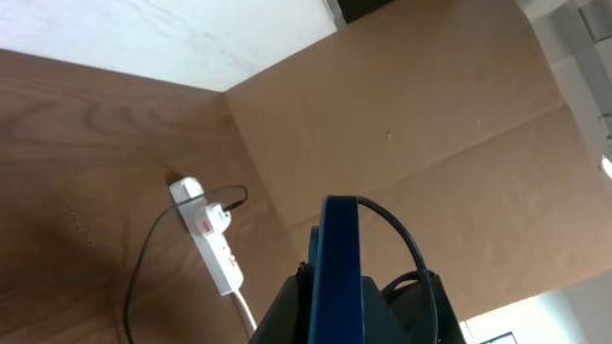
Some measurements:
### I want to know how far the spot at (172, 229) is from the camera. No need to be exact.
65 cm.

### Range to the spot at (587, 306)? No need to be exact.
305 cm.

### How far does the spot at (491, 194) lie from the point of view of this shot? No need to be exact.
95 cm.

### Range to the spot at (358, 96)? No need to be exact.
100 cm.

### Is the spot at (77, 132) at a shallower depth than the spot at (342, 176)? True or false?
True.

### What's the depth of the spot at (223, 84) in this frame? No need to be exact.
105 cm.

